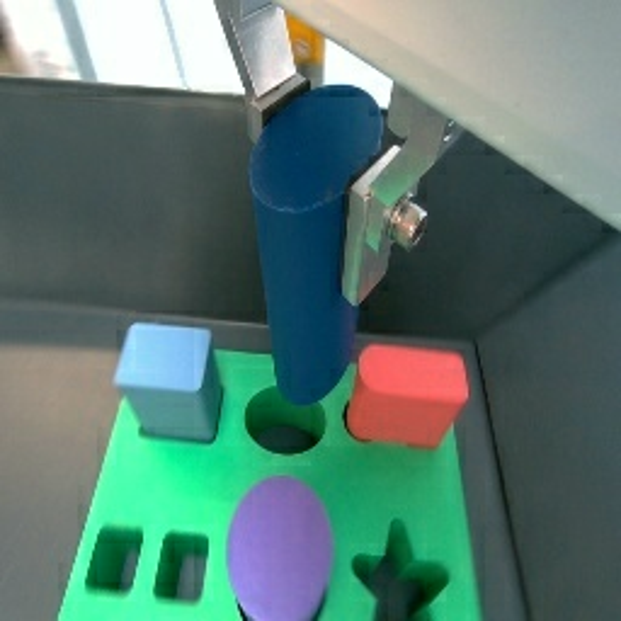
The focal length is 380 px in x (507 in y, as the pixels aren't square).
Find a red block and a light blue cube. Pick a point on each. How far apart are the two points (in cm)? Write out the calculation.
Red block: pixel (411, 394), depth: about 21.5 cm
Light blue cube: pixel (166, 382), depth: about 21.1 cm
Offset in the image plane: about 13.8 cm
Depth offset = 21.5 - 21.1 = 0.4 cm
Straight-line distance = sqrt(offset in the image plane^2 + depth offset^2) = sqrt(13.8^2 + 0.4^2) = 13.8 cm
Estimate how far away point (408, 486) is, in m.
0.241
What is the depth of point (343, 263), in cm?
13.1
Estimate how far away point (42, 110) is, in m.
0.263
